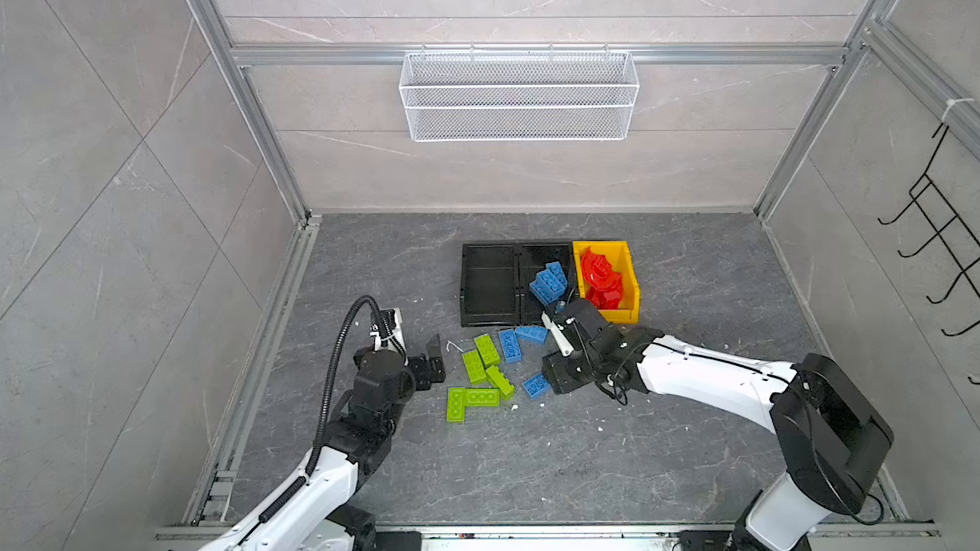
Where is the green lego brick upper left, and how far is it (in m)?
(477, 373), 0.935 m
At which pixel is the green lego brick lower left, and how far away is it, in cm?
(456, 397), 92.0 cm
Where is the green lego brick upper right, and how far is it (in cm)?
(488, 352), 95.9 cm
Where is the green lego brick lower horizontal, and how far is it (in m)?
(472, 397), 0.914 m
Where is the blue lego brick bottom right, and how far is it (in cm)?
(555, 269), 108.5 cm
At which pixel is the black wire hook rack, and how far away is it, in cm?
(940, 221), 76.7 cm
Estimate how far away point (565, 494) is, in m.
0.81
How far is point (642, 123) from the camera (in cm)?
106.6
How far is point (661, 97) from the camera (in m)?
1.03
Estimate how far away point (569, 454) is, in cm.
85.6
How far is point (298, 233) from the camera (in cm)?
126.1
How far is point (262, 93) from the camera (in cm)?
101.5
